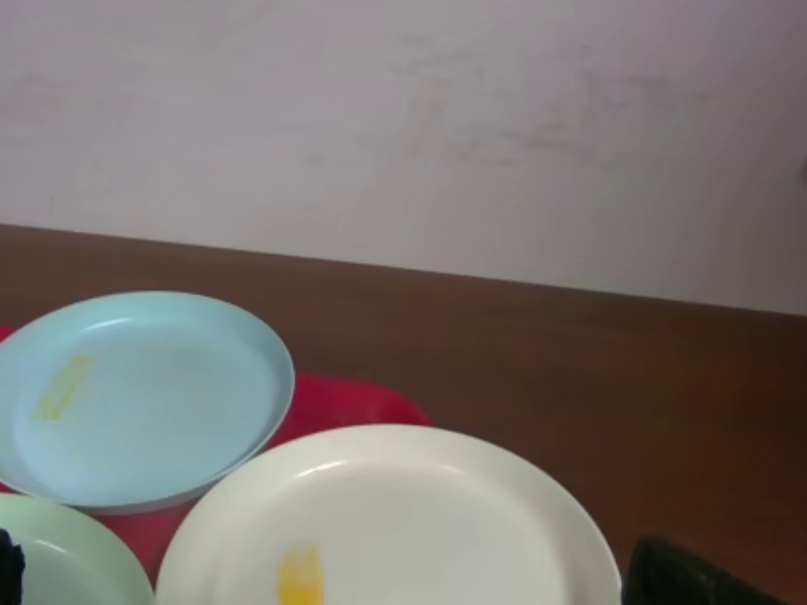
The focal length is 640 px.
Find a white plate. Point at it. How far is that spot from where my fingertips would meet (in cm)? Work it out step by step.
Where the fingertips would meet: pixel (317, 564), depth ≈ 9.5 cm
White plate: pixel (387, 559), depth ≈ 28.6 cm
Ahead = object depth − fingertip depth = 28.6 − 9.5 = 19.1 cm
Right of the fingertips ≈ 3.1 cm
Down from the fingertips ≈ 6.8 cm
Distance = √(ahead² + right² + down²) = √(19.1² + 3.1² + 6.8²) = 20.5 cm
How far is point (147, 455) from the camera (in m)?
0.354
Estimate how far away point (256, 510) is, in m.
0.308
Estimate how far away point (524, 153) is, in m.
0.561
